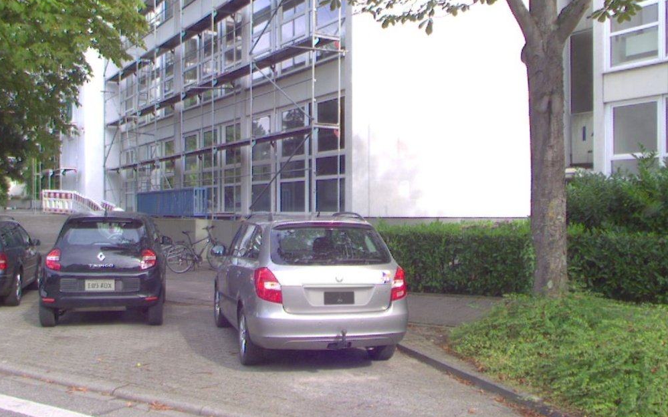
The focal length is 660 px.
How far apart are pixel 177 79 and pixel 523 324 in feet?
67.7

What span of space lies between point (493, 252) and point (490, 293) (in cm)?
158

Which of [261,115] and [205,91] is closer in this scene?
[261,115]

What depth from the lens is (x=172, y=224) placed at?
20519mm

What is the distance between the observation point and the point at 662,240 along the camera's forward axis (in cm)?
1066

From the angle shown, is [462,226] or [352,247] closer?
[352,247]

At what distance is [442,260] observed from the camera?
480 inches

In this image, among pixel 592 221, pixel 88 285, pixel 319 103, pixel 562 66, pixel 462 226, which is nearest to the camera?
pixel 562 66

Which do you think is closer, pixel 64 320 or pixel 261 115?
pixel 64 320

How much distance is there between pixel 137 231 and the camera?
29.8 feet

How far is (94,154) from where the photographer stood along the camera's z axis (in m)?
29.8

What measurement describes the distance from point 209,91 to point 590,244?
1437cm

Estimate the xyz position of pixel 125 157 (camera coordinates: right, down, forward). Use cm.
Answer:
(-993, -234, 3056)

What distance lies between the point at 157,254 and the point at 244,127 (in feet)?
37.0

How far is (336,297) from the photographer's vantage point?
6.12m

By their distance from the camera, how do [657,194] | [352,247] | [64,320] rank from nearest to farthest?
1. [352,247]
2. [64,320]
3. [657,194]

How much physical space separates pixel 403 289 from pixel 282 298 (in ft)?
4.01

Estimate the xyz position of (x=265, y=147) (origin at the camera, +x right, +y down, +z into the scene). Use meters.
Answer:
(-2.14, -1.81, 20.11)

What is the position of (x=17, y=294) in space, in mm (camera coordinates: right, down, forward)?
(-5204, 1363, 10502)

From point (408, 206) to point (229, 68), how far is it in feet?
27.4

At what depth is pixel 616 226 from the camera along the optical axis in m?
11.3

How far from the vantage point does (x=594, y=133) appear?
717 inches

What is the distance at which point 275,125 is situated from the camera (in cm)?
1816
